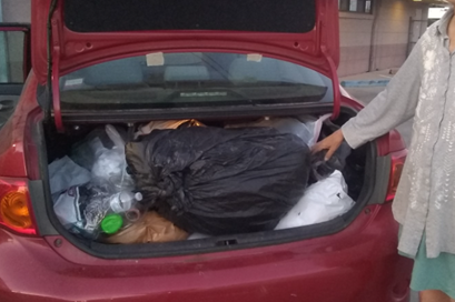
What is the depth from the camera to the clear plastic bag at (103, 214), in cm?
204.5
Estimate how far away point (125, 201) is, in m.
2.070
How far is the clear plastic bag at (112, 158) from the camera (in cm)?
224.4
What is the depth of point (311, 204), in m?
2.150
